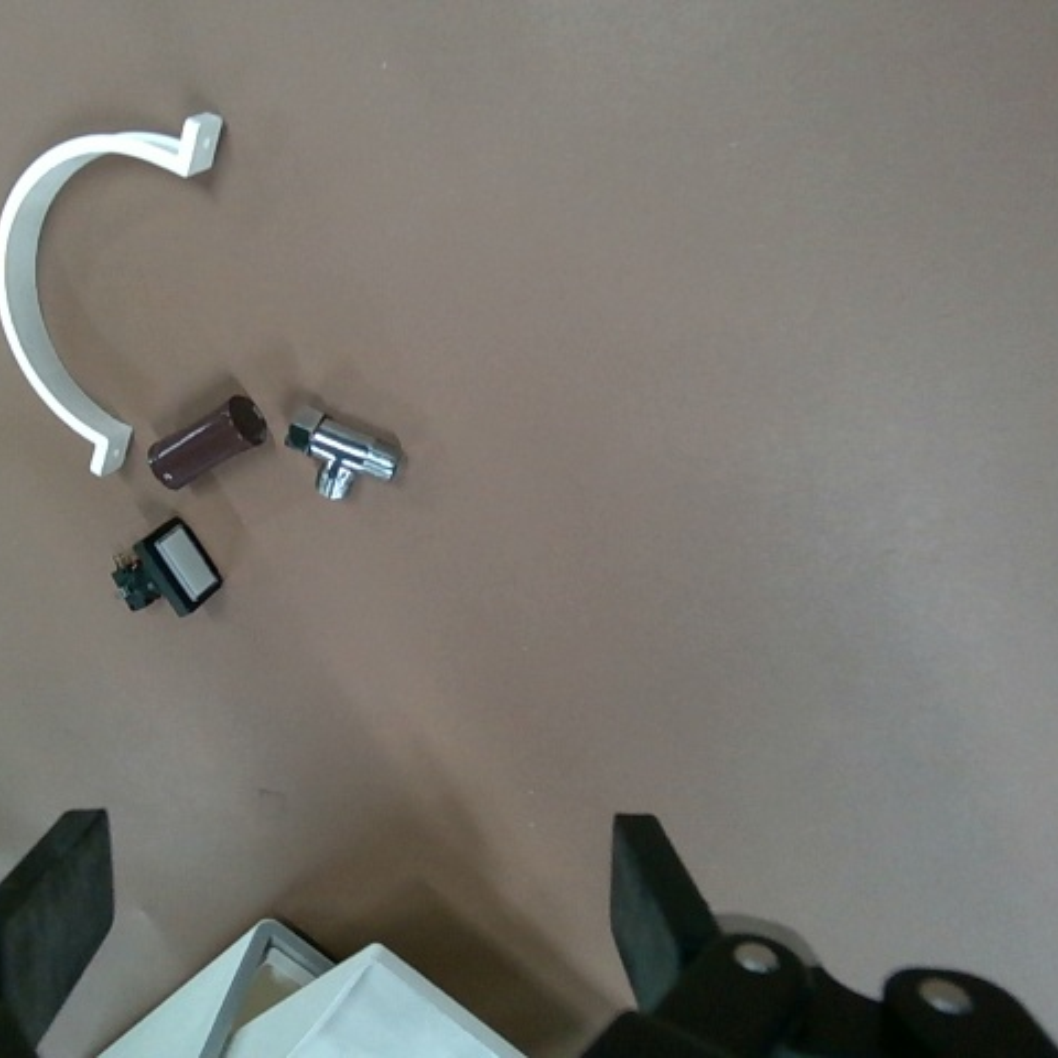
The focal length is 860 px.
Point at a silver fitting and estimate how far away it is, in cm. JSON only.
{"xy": [351, 452], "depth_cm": 43.5}
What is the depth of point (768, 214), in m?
0.361
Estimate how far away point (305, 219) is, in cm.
41.3
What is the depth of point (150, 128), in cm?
41.3
